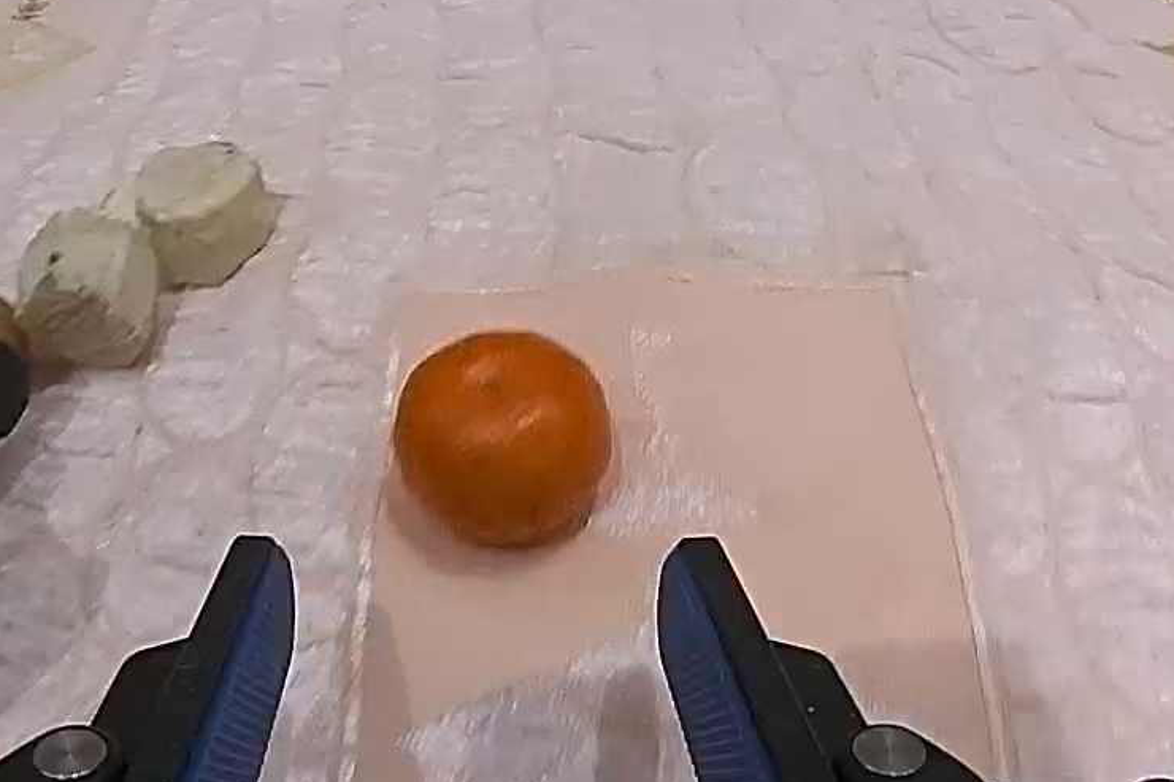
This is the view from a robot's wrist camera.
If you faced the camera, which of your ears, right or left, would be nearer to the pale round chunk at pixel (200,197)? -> right
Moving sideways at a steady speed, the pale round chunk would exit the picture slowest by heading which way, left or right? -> right
